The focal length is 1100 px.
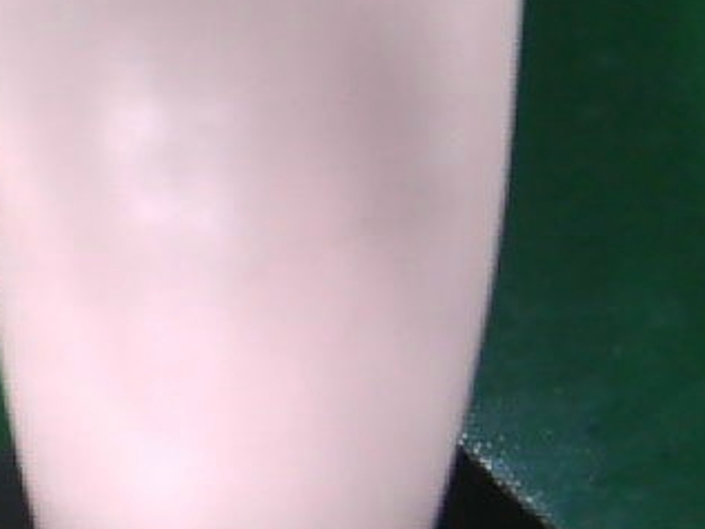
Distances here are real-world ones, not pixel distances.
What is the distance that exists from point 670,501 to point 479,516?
82 mm

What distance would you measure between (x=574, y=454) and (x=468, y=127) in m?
0.092

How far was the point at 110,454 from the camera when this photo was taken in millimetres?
81

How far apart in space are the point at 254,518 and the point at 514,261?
0.078 metres

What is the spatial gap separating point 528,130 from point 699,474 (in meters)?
0.056

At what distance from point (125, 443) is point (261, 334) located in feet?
0.046

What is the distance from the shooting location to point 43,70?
0.071m

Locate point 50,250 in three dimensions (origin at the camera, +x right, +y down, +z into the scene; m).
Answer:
(-0.021, -0.001, 0.075)

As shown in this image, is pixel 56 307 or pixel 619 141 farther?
pixel 619 141

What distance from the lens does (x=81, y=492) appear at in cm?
8.4

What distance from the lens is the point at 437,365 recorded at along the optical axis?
0.084 m

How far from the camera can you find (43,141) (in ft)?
0.238

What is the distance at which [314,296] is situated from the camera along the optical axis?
2.98 inches

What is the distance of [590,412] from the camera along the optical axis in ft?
0.524

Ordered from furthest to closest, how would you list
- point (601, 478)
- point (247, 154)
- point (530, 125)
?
point (601, 478)
point (530, 125)
point (247, 154)

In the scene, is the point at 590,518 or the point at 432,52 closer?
the point at 432,52

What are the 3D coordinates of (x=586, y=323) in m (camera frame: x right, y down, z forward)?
(0.031, 0.008, 0.155)

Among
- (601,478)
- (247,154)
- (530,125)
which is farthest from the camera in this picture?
(601,478)

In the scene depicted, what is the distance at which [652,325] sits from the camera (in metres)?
0.155

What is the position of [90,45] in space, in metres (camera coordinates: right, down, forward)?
(-0.017, -0.014, 0.070)

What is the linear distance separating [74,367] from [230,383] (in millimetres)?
12

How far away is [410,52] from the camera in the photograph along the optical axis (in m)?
0.075

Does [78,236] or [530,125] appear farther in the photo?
[530,125]
